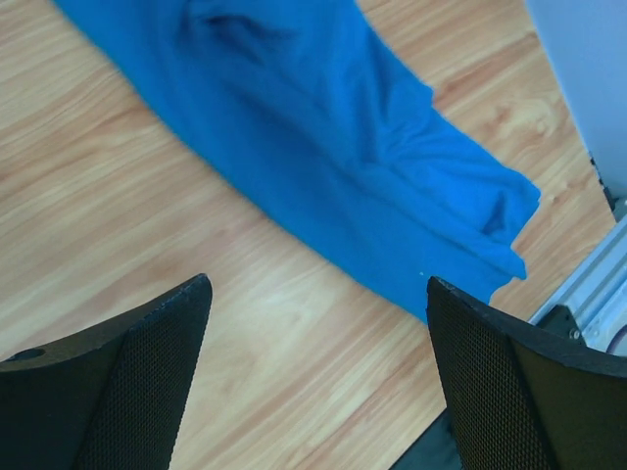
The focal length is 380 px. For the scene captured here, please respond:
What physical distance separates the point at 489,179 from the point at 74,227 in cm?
36.2

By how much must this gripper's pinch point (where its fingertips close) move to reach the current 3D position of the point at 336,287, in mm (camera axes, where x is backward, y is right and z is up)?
(-176, 15, -21)

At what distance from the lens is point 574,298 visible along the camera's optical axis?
44.2 cm

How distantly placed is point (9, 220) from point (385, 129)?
28.1cm

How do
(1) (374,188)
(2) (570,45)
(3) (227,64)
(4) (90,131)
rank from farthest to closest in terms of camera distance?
(2) (570,45), (1) (374,188), (3) (227,64), (4) (90,131)

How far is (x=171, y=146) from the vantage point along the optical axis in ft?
0.899

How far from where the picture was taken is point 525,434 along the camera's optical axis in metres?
0.078

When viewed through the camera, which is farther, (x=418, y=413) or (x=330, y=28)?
(x=418, y=413)

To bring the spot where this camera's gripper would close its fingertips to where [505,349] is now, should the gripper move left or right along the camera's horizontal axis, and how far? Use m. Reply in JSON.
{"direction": "right", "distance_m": 0.043}

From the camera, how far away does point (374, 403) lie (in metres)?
0.338

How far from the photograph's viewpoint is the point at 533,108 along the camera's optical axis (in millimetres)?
419

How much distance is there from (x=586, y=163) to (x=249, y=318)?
0.434 metres

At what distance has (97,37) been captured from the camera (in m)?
0.249

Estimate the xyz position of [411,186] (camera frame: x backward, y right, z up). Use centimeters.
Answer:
(-34.1, 8.2, 4.6)

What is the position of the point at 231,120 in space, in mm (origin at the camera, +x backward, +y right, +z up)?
(-280, -65, 86)

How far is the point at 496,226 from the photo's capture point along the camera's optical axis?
1.238 ft

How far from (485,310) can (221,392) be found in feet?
0.773

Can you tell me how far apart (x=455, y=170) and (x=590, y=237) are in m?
0.226

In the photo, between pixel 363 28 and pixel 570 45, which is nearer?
pixel 363 28

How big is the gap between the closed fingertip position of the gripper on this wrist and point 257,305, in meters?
0.159

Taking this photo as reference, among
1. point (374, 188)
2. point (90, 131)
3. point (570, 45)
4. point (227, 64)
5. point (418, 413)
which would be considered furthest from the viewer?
point (570, 45)

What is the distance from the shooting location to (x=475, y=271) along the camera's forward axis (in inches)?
14.43

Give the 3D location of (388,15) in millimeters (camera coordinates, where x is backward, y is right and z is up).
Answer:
(-346, 62, 204)

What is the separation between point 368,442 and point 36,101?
362 mm

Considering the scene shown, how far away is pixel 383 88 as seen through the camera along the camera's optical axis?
0.333 meters

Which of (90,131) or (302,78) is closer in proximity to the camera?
(90,131)

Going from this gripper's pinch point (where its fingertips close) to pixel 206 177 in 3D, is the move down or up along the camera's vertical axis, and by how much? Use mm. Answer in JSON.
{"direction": "up", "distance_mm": 65}
